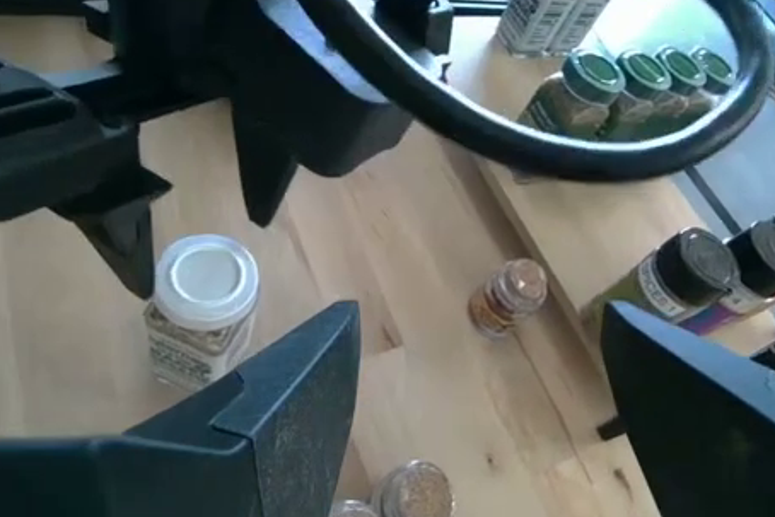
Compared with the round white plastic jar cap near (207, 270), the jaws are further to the right in the image.
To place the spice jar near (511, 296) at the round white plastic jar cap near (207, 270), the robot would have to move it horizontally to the left in the image.
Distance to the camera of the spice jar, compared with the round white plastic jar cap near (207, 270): farther.
